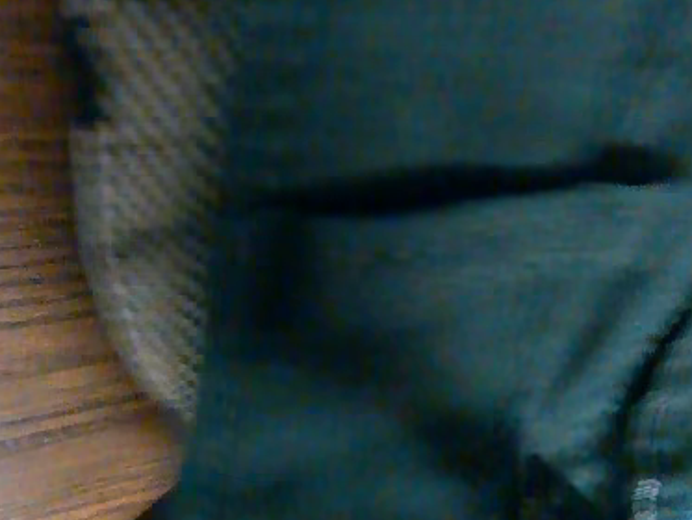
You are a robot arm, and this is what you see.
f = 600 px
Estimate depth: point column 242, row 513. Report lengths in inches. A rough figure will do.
The distance from the camera to point column 242, row 513 is 4in.
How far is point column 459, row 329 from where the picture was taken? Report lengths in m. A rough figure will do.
In this image, the depth of point column 459, row 329 is roughly 0.11m.
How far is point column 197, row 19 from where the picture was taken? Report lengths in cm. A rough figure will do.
Looking through the camera, point column 197, row 19 is about 7cm away.
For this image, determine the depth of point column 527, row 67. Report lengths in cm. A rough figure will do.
The distance from the camera to point column 527, row 67 is 10cm.
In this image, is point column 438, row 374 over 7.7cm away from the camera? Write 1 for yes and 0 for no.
1
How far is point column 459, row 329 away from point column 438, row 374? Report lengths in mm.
Measured in 3D, the distance from point column 459, row 329 to point column 438, row 374 is 9mm.
